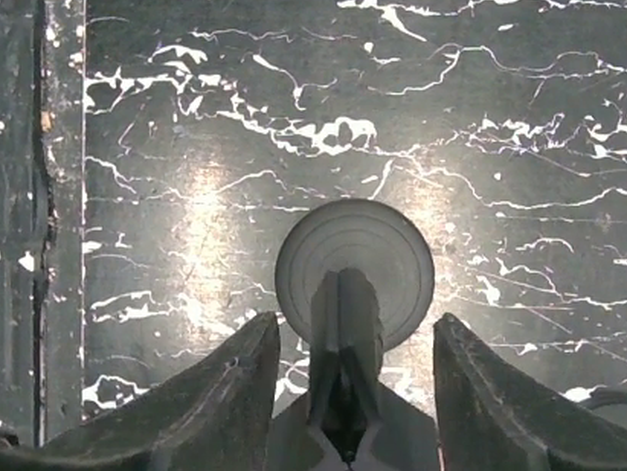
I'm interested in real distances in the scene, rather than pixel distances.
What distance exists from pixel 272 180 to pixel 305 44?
9.6cm

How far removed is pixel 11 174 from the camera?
437mm

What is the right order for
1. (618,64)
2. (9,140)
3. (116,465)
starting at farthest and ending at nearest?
(9,140)
(618,64)
(116,465)

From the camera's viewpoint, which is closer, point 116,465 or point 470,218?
point 116,465

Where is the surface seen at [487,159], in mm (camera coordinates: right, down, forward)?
(121, -53, 409)

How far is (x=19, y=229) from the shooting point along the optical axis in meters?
0.44

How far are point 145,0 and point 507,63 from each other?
253mm

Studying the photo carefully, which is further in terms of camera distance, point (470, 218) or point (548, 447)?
point (470, 218)

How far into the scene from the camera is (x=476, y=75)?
16.06 inches

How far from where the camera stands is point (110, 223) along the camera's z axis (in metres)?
0.43

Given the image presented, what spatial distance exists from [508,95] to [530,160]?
0.157ft

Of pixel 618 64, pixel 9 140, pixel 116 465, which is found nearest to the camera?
pixel 116 465

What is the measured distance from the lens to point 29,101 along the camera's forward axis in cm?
43.4

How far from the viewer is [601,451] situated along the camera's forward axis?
0.206ft

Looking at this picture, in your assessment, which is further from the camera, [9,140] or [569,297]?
[9,140]

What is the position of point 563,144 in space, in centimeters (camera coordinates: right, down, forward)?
(17.4, -6.4, 40.5)

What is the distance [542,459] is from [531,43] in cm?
39.8

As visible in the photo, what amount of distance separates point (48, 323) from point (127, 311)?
60mm

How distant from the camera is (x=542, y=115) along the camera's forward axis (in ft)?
1.33

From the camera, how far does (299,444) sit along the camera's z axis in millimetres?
158

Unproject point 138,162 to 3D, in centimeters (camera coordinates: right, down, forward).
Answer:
(-12.1, -5.1, 42.7)

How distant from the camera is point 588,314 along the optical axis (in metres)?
0.41

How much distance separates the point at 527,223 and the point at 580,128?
0.07m
